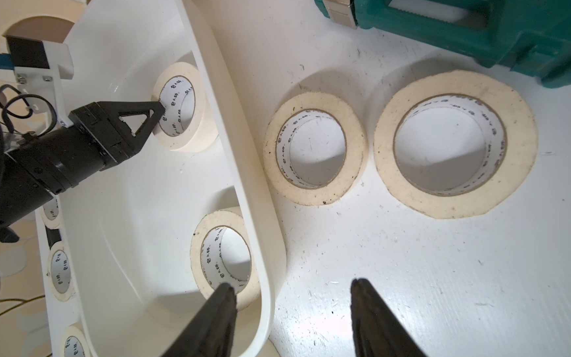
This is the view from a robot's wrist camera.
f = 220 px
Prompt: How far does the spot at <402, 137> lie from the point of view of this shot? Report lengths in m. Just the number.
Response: 0.230

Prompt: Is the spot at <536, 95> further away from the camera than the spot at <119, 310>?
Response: no

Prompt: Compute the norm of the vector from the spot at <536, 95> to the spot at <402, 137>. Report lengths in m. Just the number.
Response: 0.108

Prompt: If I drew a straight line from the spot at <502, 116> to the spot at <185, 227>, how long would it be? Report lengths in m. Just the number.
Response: 0.396

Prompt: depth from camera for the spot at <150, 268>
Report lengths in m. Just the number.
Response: 0.391

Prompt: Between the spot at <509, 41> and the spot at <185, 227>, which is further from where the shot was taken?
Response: spot at <185, 227>

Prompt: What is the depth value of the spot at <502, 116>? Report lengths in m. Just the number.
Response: 0.169

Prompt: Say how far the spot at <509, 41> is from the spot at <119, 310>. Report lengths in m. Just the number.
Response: 0.566

